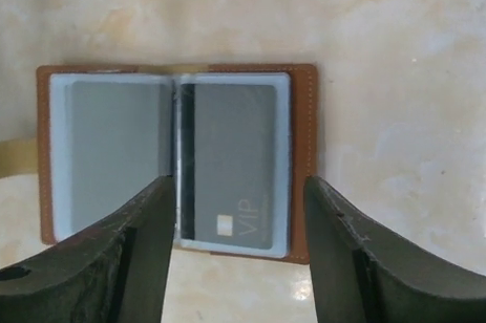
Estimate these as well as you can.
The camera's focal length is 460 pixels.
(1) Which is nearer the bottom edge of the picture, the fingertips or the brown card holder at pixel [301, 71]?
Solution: The fingertips are nearer the bottom of the picture than the brown card holder at pixel [301, 71].
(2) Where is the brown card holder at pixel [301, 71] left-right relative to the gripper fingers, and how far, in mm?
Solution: I'd say 30 mm to the right.
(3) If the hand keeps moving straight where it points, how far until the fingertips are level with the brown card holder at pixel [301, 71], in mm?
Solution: Roughly 90 mm ahead of the tips.
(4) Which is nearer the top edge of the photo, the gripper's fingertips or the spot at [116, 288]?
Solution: The gripper's fingertips are closer to the top edge than the spot at [116, 288].
